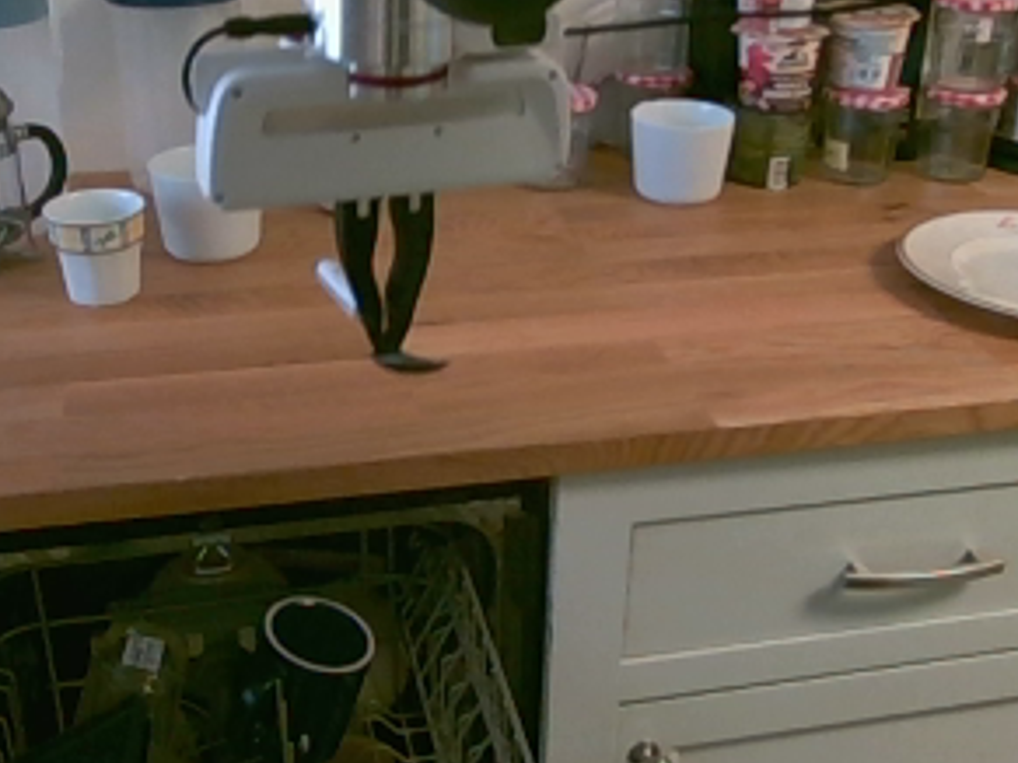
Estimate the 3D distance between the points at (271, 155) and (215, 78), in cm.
4.9
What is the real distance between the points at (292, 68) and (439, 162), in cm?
10.0
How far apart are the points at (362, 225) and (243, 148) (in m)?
0.086
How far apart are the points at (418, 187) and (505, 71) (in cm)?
8.0
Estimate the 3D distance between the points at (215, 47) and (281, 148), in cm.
6.2
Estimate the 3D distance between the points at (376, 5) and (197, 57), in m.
0.096
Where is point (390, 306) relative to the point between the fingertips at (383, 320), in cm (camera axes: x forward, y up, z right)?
-0.7, 0.8, 0.4
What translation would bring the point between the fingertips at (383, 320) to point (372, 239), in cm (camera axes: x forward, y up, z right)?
-4.0, 4.5, -0.5
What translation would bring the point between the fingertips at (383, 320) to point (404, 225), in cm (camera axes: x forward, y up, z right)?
-3.7, 5.3, 1.3
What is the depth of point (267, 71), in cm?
71.1
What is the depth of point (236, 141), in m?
0.722
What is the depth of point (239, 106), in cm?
71.4
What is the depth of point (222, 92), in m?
0.709
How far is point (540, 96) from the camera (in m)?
0.765
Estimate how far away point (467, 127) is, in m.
0.761
